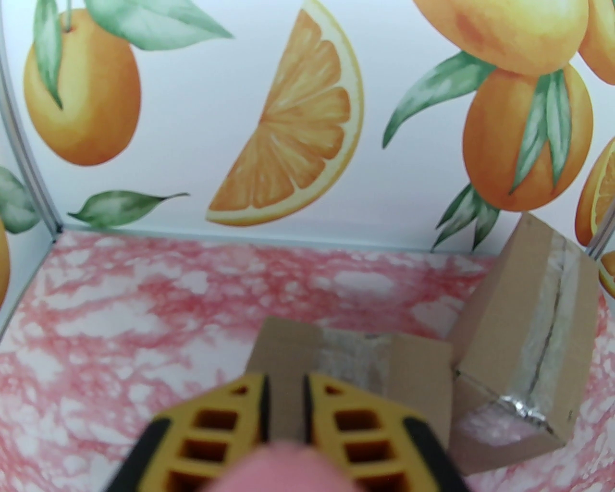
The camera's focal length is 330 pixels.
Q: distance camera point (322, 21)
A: about 300 millimetres
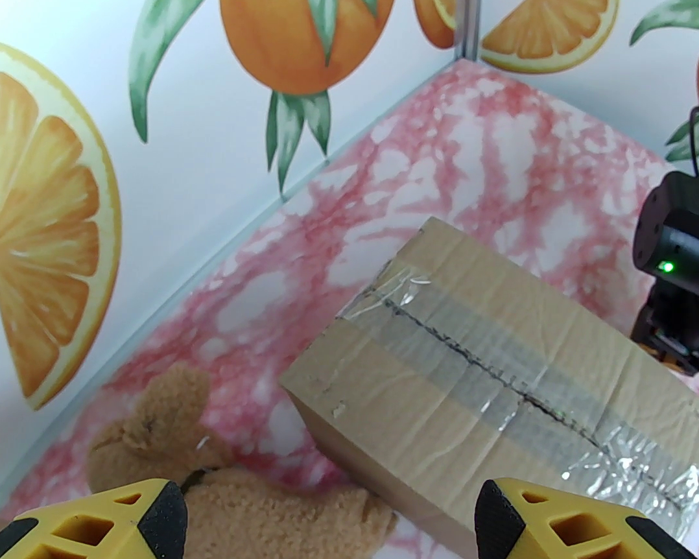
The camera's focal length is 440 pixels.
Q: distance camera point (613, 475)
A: about 164 millimetres
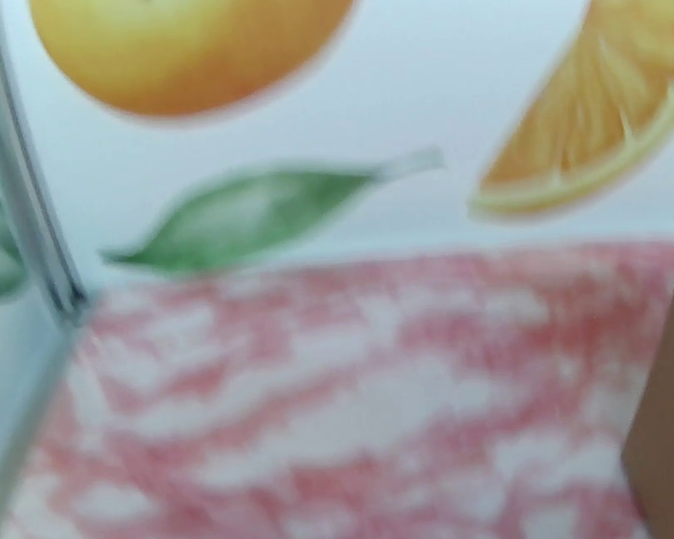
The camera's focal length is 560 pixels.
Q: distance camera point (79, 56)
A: about 401 millimetres
